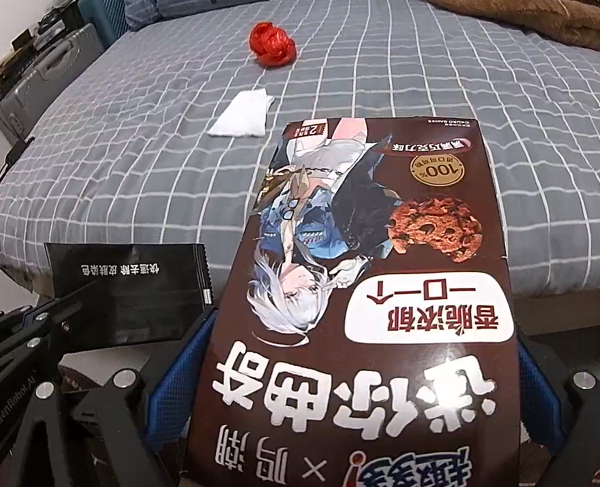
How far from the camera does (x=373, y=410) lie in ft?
0.230

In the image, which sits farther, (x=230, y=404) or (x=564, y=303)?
(x=564, y=303)

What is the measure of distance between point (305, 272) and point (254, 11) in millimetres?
919

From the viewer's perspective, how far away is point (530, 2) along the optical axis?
15.93 inches

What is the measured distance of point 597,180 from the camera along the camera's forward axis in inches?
9.63

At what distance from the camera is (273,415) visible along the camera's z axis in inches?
3.02

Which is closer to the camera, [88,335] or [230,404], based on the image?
[230,404]

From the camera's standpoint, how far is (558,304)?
30.6cm

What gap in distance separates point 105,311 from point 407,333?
0.516 feet

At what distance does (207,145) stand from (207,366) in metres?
0.347

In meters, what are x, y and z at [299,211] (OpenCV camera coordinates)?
(0.000, -0.011, 0.114)

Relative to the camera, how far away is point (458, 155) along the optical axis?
0.108 m

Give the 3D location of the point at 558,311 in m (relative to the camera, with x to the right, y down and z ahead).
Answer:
(0.330, 0.098, 0.324)

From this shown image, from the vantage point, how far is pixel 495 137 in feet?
0.991

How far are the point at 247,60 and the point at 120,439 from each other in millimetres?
588

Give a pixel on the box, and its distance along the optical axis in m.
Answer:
[366, 301], 0.087 m

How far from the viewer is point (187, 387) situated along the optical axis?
0.280 feet

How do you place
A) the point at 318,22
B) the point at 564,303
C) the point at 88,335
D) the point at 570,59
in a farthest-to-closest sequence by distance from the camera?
1. the point at 318,22
2. the point at 570,59
3. the point at 564,303
4. the point at 88,335
